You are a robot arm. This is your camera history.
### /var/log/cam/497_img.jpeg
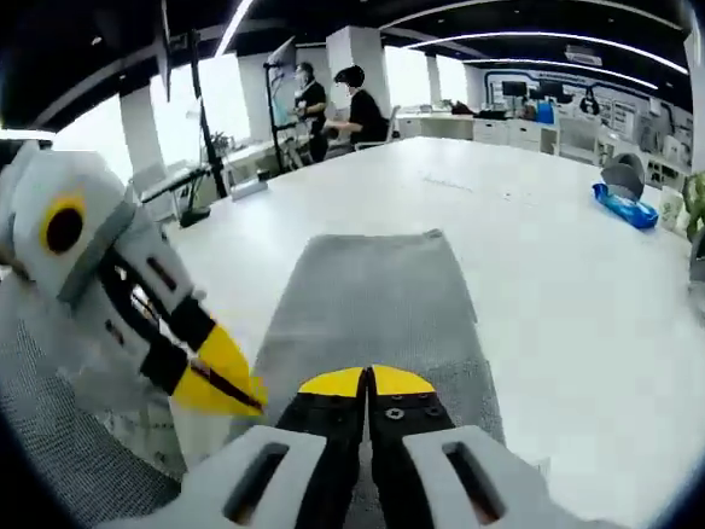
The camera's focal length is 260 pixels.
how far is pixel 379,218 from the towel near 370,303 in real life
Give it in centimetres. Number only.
19.9
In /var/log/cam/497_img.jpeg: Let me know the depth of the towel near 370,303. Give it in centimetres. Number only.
24.7
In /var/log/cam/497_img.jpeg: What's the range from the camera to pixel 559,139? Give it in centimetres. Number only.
164.1
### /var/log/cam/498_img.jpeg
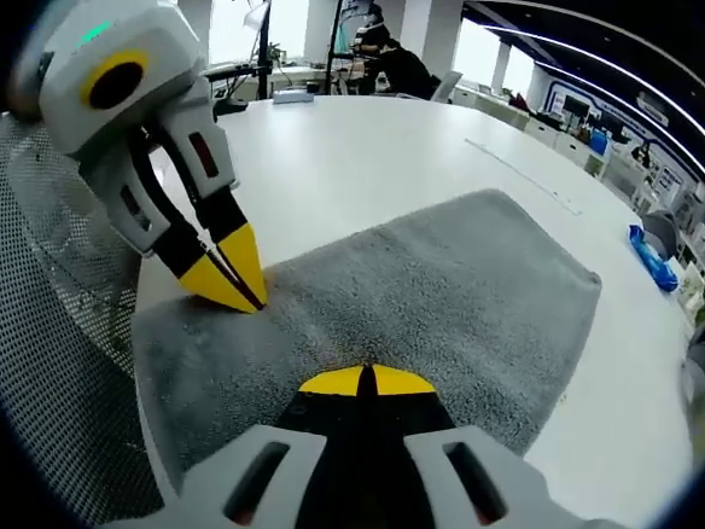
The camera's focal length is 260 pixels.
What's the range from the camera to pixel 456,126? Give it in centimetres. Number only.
56.4
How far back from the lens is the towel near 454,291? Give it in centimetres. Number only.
15.7
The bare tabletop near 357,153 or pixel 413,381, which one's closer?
pixel 413,381
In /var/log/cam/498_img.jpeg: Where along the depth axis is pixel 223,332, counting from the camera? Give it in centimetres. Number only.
12.6
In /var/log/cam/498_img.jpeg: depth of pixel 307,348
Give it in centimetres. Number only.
12.4
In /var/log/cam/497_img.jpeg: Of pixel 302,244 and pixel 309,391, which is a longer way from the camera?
pixel 302,244
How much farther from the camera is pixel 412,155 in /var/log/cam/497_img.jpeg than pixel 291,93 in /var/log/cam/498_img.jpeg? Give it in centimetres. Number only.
22.8
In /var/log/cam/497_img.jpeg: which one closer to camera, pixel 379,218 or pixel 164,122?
pixel 379,218
